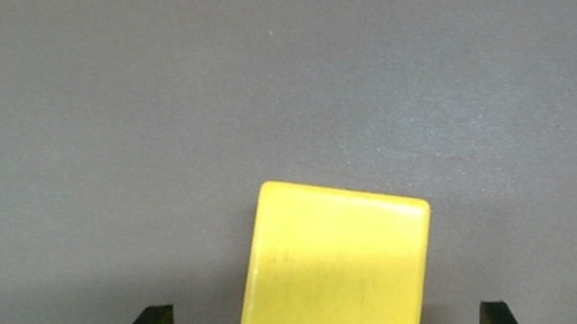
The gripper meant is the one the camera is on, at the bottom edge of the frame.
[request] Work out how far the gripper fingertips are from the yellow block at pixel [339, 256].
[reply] 0.034 metres in a straight line.
